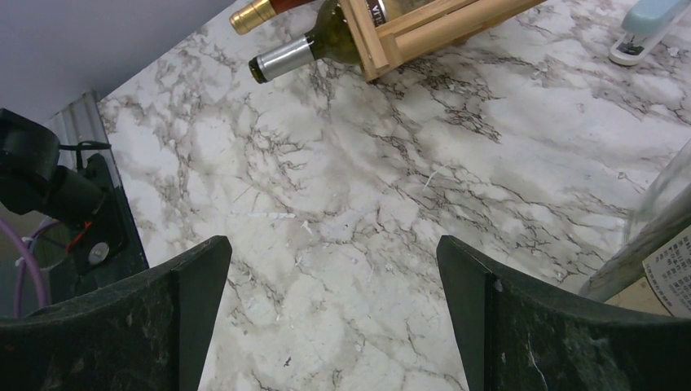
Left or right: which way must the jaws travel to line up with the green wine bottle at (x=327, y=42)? left
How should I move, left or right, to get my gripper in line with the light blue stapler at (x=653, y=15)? right
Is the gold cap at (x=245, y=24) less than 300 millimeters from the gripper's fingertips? no
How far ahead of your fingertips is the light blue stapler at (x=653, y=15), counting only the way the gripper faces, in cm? approximately 23.4 centimeters
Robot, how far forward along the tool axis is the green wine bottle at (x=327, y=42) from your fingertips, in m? approximately 0.270 meters
